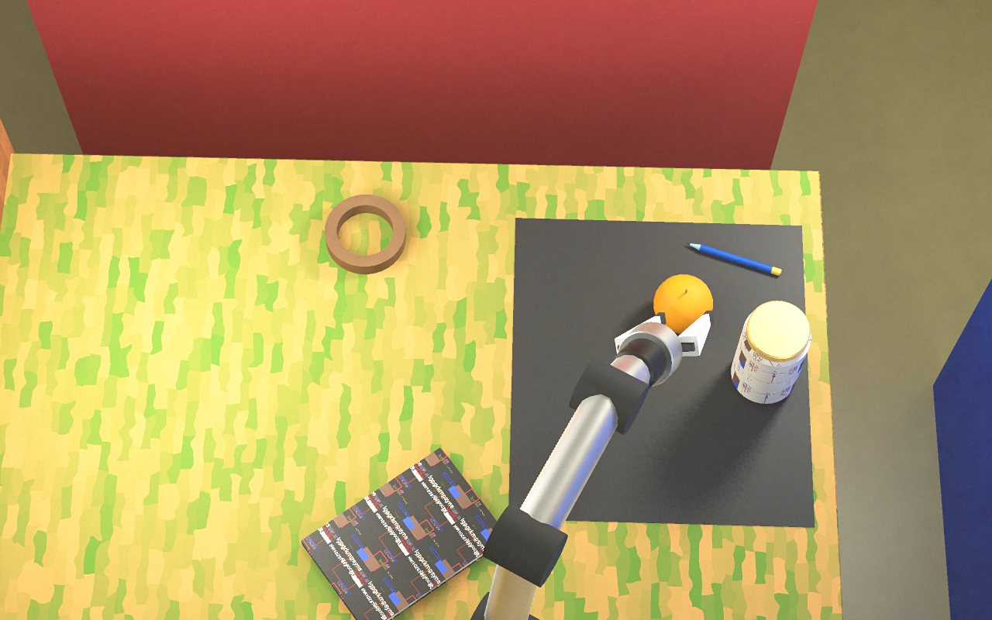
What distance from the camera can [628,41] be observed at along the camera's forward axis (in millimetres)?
2989

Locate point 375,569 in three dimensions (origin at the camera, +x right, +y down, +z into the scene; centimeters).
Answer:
(-15.1, 32.4, 250.7)

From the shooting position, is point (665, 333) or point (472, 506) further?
point (472, 506)

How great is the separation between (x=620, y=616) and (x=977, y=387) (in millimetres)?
934

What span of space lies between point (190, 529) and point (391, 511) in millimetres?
257

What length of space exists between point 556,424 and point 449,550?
8.80 inches

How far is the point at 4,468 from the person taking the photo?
2.574m

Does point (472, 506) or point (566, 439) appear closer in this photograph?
point (566, 439)

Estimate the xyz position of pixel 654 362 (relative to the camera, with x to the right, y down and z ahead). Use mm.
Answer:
(184, 61, 2330)

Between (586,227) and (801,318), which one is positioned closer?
(801,318)

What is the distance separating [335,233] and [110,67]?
61.0 centimetres

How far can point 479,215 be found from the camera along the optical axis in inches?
107.52

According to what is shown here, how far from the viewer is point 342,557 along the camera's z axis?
2513 mm

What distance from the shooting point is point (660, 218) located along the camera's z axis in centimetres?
273.2

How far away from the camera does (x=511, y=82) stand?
3.103 metres

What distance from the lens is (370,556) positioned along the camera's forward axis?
2.514 metres

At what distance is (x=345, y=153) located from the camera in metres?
3.322
